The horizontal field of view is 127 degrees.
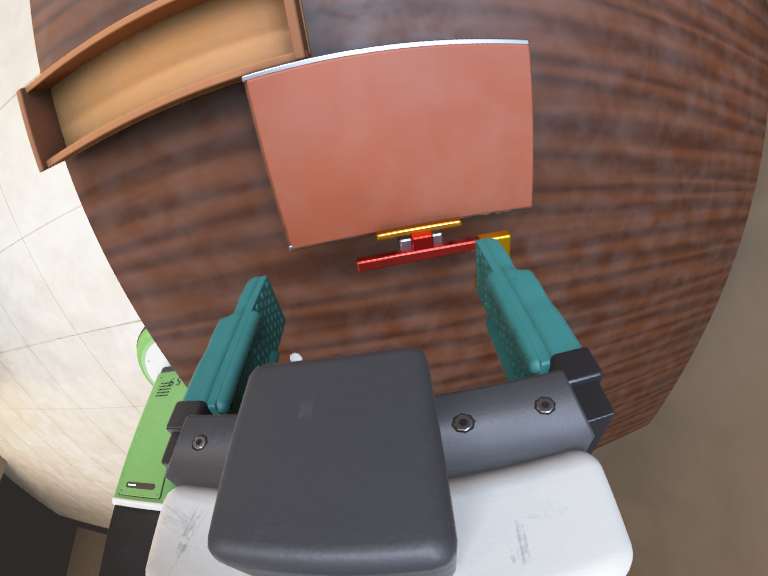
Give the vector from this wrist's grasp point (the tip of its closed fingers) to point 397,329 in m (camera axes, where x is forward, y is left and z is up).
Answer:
(0.268, -0.021, -0.054)

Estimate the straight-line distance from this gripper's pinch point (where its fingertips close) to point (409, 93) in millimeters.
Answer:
149

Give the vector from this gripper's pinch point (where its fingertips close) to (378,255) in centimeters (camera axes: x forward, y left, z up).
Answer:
(11.8, 0.0, 2.4)

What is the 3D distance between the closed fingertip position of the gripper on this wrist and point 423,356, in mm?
105

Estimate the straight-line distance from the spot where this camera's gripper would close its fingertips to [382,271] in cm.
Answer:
21.9

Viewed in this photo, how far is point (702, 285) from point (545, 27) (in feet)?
1.898

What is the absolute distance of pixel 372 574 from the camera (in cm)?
3.0

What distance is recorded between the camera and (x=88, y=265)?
3.748 ft

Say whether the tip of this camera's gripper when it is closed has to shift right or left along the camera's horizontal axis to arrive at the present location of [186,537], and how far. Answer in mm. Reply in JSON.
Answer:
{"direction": "left", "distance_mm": 34}

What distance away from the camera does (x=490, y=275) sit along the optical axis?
0.124 metres

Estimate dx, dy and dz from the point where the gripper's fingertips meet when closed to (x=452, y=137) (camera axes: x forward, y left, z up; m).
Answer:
(0.081, -0.056, 0.110)

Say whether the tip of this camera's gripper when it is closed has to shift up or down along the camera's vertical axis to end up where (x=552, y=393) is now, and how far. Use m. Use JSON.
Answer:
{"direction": "down", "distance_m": 0.025}

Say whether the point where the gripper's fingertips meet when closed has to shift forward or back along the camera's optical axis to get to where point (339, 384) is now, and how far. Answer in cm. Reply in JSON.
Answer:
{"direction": "back", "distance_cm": 10.7}

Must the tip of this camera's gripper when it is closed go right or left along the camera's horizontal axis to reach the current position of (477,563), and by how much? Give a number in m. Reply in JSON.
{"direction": "right", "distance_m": 0.019}

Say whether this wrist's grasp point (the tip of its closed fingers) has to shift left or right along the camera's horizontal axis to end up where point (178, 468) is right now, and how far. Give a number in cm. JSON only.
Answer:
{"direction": "left", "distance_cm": 4.3}

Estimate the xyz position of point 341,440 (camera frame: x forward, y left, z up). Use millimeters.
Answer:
(43, 6, -20)

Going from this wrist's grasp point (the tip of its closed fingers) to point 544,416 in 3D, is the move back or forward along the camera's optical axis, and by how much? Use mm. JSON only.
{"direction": "back", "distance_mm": 96}

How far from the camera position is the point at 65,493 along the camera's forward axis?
2.670 m

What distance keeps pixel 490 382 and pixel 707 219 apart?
47.1 centimetres

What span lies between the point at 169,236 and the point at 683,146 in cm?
65.2
